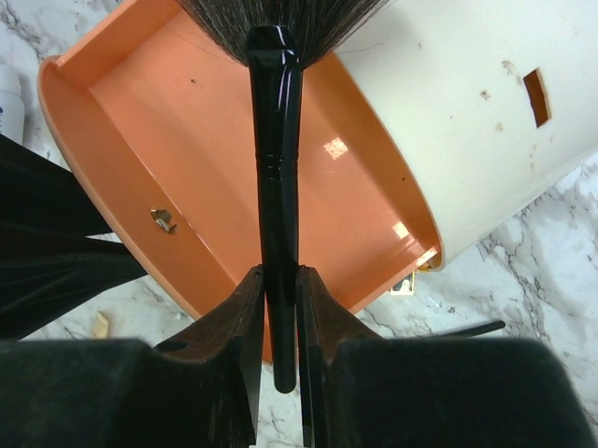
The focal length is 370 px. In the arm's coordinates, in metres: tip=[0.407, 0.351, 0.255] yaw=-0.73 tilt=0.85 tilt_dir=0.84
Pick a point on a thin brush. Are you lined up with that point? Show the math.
Thin brush: at (277, 37)
Going straight down, the gripper lands at: (287, 274)
Offset right in the image ~ 0.001 m
Offset up in the image ~ 0.072 m
Image right, in the arm's axes = (cos(yaw), sin(yaw)) = (cos(-0.73), sin(-0.73)) = (0.745, -0.667)
Image up, in the arm's axes = (-sin(yaw), cos(yaw)) = (0.667, 0.745)
Move = offset right * image right + offset up * image up = 0.001 * (0.745, -0.667) + 0.072 * (0.667, 0.745) = (0.049, 0.053) m
Goal = tip + move = (0.407, 0.351) + (0.049, 0.053) = (0.456, 0.404) m
Distance to move = sqrt(0.049**2 + 0.053**2) = 0.072 m
Lined up (within 0.02 m)? 0.072 >= 0.02, so no
